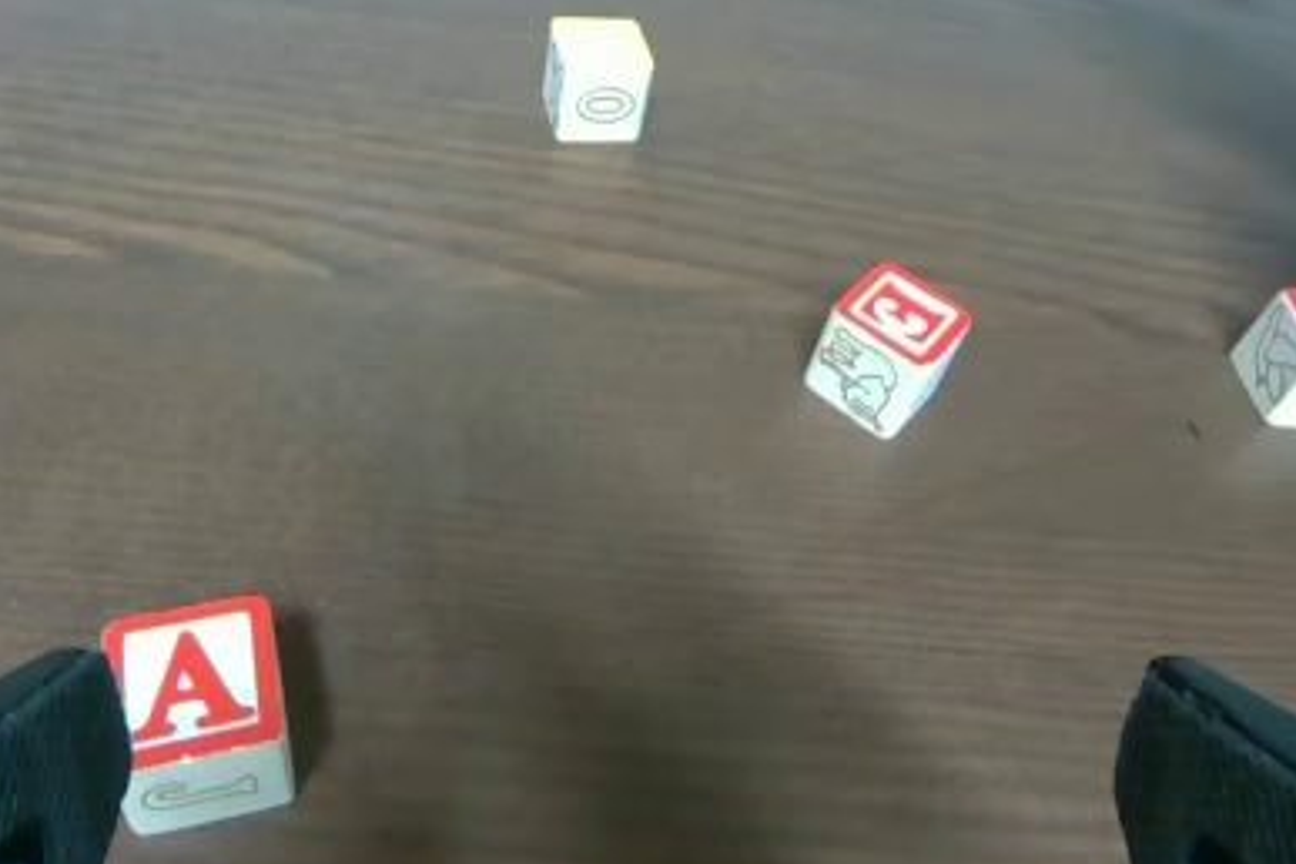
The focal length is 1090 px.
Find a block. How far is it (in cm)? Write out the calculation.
Position in the image: (192, 658)
Opposite edges: (184, 608), (212, 817)
Size in pixels = sqrt((212 - 184)**2 + (817 - 608)**2) = 211 px
Physical size ~ 3.9 cm
Distance from the camera = focal length * physical size / size in pixels = 1090 * 3.9 / 211 = 20.1 cm
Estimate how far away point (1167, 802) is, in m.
0.09
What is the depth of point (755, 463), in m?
0.29
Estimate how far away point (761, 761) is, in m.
0.23
